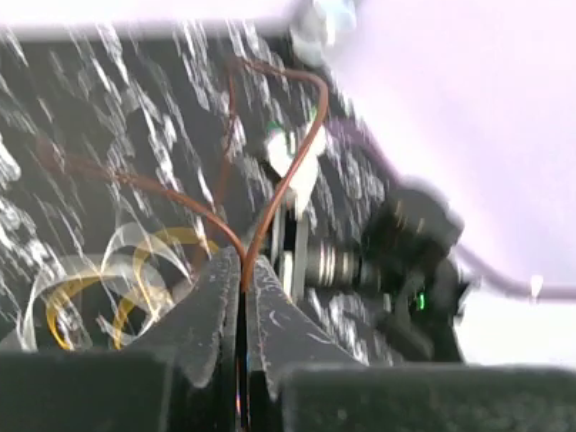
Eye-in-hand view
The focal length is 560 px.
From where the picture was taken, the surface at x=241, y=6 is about eighty-seven centimetres away.
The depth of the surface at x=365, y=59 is ninety-eight centimetres.
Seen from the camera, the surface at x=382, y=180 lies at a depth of ninety centimetres.
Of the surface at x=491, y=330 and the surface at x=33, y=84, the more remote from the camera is the surface at x=33, y=84.
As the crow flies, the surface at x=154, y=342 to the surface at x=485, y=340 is forty-two centimetres.
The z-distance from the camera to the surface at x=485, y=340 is forty-six centimetres.
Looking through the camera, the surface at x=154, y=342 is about eight centimetres away.
